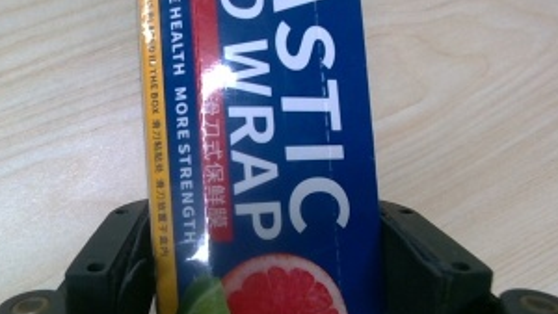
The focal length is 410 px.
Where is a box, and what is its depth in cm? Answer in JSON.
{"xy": [266, 218], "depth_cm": 7.9}
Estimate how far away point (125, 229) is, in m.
0.083
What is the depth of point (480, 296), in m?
0.067
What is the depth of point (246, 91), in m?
0.082
